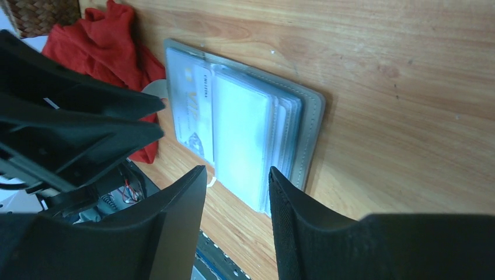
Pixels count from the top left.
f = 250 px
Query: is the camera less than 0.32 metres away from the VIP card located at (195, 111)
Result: Yes
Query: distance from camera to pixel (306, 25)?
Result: 0.125 metres
